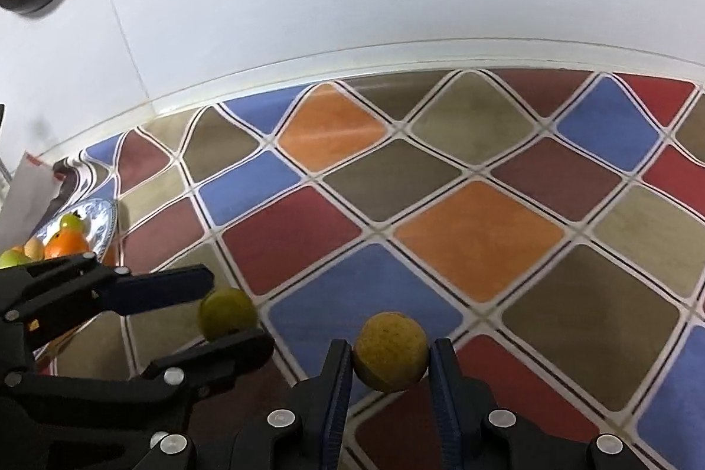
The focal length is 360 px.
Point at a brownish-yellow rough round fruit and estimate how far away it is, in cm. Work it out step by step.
Location: (389, 355)
Edge pixels: (390, 312), (390, 392)
Size in pixels = 392 - 312 = 80 px
Real size ~ 2.6 cm
Depth = focal length * real size / size in pixels = 360 * 2.6 / 80 = 11.7 cm
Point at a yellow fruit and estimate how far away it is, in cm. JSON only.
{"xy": [225, 310], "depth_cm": 14.3}
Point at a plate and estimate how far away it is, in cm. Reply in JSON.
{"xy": [97, 211], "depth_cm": 25.5}
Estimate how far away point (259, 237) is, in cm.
20.6
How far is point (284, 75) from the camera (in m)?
0.274
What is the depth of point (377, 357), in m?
0.109
